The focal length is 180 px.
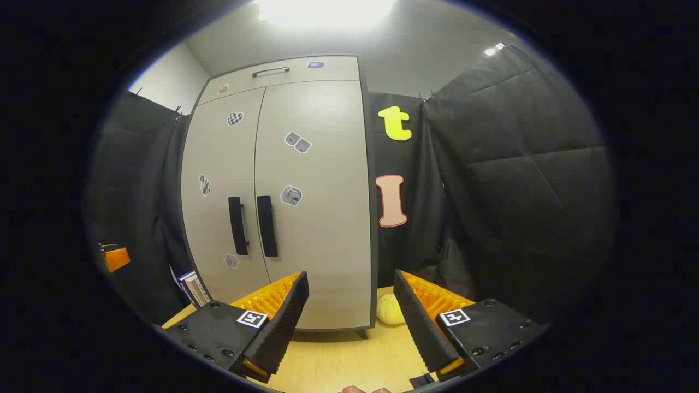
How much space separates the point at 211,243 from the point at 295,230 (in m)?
0.245

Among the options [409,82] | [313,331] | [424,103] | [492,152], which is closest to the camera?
[313,331]

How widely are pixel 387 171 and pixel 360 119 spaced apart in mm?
688

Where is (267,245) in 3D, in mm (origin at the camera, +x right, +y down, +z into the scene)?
(-171, 104, 321)

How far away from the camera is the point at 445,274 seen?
0.815 metres

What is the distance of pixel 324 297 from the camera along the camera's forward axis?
1.216 ft

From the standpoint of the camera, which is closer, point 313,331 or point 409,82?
point 313,331

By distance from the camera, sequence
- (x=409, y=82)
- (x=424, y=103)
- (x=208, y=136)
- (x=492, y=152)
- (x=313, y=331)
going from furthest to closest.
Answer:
(x=409, y=82) > (x=424, y=103) > (x=492, y=152) > (x=313, y=331) > (x=208, y=136)

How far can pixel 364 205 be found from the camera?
370 millimetres

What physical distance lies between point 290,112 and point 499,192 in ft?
2.296

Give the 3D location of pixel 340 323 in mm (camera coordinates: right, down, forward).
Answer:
(-29, 395, 380)

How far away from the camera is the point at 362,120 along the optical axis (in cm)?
36.0

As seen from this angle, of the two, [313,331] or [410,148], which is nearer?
[313,331]

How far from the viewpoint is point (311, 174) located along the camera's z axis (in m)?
0.355

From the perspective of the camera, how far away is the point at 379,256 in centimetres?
103.5

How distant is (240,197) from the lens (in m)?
0.338

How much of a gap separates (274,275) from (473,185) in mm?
766

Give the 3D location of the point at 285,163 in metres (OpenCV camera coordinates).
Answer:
(-0.139, -0.090, 0.348)

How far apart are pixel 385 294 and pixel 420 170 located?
797 millimetres

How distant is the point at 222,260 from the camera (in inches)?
13.19

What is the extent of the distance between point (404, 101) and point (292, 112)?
1020 mm

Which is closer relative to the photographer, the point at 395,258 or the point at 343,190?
the point at 343,190

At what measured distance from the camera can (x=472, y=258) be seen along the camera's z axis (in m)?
0.614
